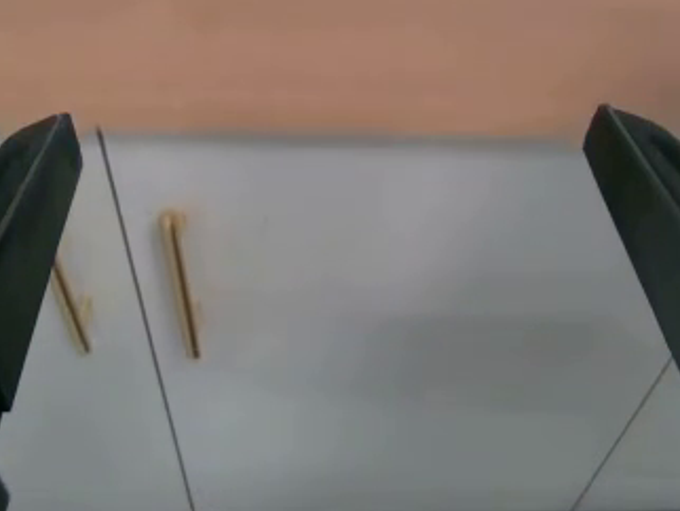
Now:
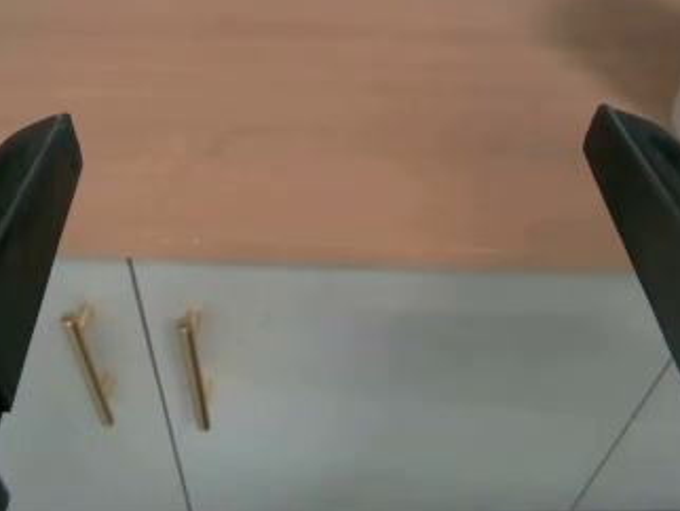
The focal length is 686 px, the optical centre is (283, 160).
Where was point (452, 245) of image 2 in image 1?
[483, 108]
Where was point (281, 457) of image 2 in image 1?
[283, 397]
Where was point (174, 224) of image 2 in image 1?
[152, 89]
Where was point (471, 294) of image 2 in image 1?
[505, 168]
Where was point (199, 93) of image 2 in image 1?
out of view
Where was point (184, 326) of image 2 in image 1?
[167, 218]
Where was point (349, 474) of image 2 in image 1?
[358, 419]
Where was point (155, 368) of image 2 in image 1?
[136, 280]
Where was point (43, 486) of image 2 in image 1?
[22, 437]
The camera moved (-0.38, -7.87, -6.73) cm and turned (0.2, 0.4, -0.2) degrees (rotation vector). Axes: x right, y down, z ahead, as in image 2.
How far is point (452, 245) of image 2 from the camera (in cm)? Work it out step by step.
In image 1: (483, 108)
Lens distortion: small
Corrected for the turn = (483, 108) rotated by (-0.2, -0.4, 0.2) degrees = (478, 111)
Disparity in y = 111 - 245 = -134 px
Pixels from centre = 111 - 160 = -49 px
Depth = (focal length * move down - pixels from centre * move ahead) / disparity = (686 * (-7.87) - (-49) * (-6.73)) / (-134) = (-5398.82 - 329.77) / (-134) = -5728.59 / (-134) = 42.8 cm
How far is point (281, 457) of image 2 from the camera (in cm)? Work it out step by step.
In image 1: (283, 397)
Lens distortion: small
Corrected for the turn = (283, 397) rotated by (-0.2, -0.4, 0.2) degrees = (277, 400)
Disparity in y = 400 - 457 = -57 px
Pixels from centre = 400 - 160 = 240 px
Depth = (focal length * move down - pixels from centre * move ahead) / disparity = (686 * (-7.87) - 240 * (-6.73)) / (-57) = (-5398.82 - (-1615.2)) / (-57) = -3783.62 / (-57) = 66.4 cm
